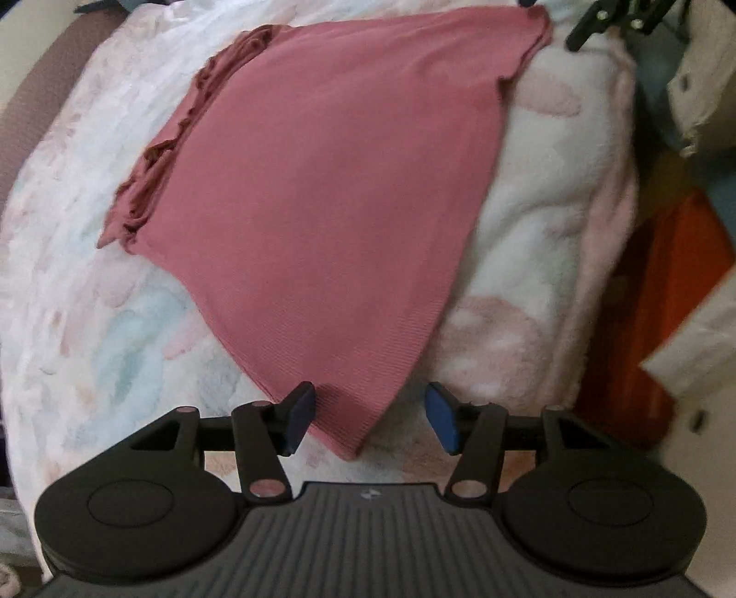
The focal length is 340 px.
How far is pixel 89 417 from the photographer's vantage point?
277 mm

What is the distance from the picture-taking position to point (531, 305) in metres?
0.141

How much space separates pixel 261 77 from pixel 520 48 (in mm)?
262

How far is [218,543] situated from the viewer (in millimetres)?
44

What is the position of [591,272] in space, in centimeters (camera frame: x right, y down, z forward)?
(10.9, -1.6, 14.1)

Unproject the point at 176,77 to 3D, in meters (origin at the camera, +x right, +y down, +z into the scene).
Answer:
(-0.369, -0.444, 0.479)

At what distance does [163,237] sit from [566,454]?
1.087 feet

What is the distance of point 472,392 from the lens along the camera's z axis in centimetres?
13.2

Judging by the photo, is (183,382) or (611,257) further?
(183,382)

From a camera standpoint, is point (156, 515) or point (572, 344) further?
point (572, 344)

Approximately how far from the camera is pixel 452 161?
17.1 centimetres

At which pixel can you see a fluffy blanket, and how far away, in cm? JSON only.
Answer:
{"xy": [542, 239], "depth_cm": 14.6}

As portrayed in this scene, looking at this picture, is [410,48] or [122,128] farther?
[122,128]

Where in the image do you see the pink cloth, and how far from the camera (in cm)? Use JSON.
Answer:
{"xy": [331, 184], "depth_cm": 20.2}

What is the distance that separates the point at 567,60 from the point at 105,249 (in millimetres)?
543

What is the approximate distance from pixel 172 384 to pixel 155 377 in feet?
0.215

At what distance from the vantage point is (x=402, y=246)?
17.0cm

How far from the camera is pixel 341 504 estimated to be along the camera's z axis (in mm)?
58

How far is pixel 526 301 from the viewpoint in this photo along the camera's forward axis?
0.466 feet
